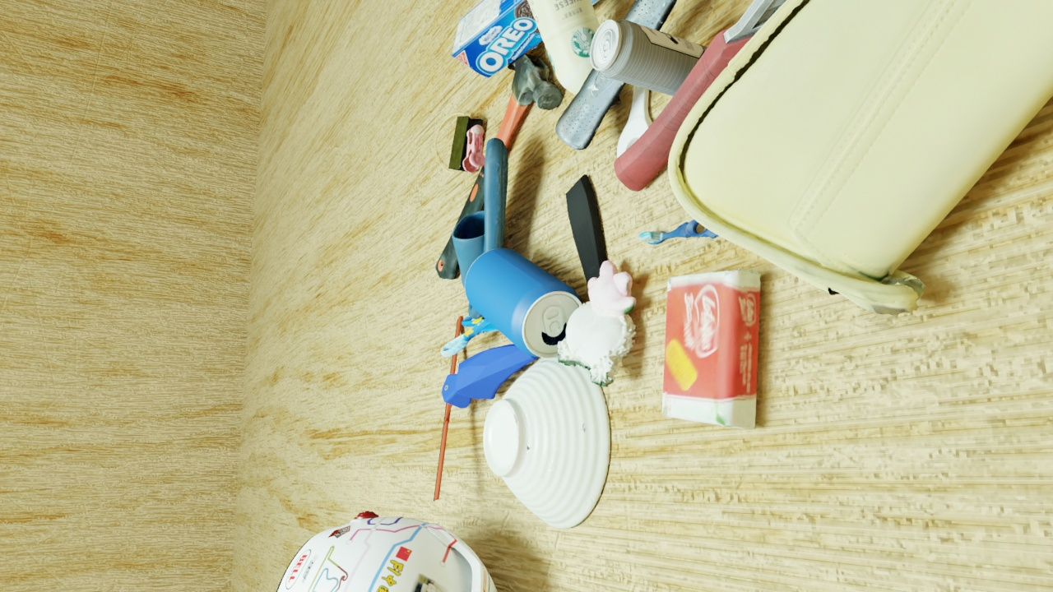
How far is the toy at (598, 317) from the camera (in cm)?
68.7
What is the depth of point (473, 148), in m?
0.921
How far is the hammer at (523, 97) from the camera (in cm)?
95.3
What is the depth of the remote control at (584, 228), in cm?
75.0
